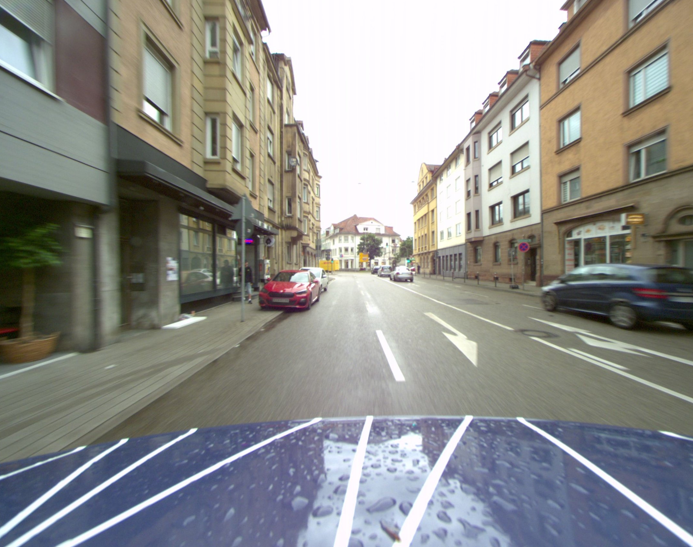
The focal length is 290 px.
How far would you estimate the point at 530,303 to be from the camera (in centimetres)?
1207

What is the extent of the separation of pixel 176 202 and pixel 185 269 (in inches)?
77.3

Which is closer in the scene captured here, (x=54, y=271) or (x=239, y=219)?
(x=54, y=271)

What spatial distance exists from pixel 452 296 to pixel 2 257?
14333mm

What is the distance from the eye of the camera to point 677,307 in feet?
17.0

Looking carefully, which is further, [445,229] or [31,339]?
[445,229]

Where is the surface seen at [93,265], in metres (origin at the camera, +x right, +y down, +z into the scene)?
(-4.63, -0.15, 5.87)

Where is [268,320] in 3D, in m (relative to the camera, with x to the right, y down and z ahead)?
(-2.32, 1.44, 9.24)

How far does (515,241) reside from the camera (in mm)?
21102

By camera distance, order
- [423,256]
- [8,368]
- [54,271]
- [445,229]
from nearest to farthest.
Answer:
[8,368], [54,271], [445,229], [423,256]

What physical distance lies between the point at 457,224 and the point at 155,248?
30862 millimetres

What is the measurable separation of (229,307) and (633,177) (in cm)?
1789

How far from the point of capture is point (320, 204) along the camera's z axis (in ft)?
134

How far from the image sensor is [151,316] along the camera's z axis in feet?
24.8

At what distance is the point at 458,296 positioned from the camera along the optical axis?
14528mm

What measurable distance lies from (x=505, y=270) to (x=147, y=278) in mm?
22786

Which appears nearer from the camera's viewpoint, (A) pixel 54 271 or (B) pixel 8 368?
(B) pixel 8 368

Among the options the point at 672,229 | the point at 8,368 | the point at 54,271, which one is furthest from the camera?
the point at 672,229

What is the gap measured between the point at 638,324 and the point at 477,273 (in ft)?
73.6

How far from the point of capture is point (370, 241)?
75766 mm

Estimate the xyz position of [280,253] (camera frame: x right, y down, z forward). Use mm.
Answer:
(-4291, -1379, 20206)

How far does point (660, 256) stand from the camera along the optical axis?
33.9ft

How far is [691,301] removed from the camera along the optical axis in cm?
499
